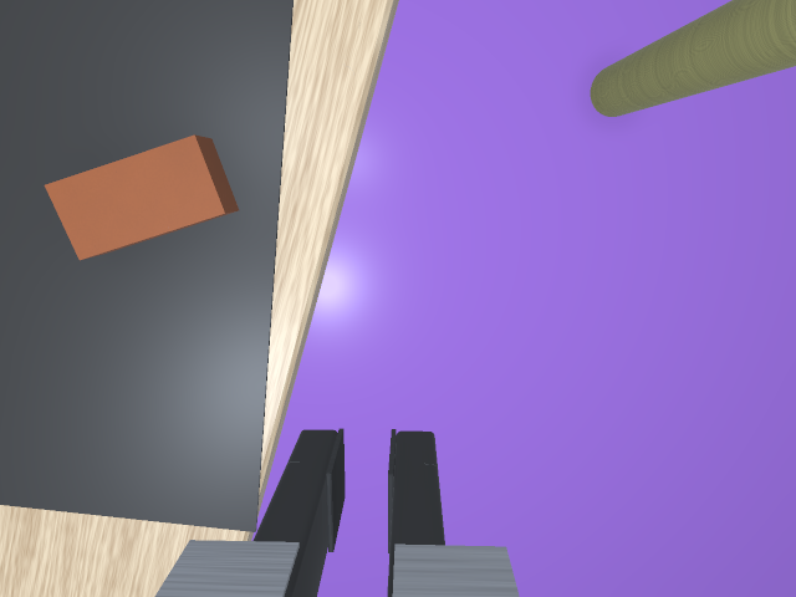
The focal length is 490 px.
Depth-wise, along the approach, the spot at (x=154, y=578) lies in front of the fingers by 8.4 centimetres.
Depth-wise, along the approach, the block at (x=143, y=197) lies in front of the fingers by 6.3 centimetres.
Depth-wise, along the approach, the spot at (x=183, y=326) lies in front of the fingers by 8.1 centimetres.
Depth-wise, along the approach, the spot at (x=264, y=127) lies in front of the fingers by 8.2 centimetres.
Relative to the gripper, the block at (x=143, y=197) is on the left.
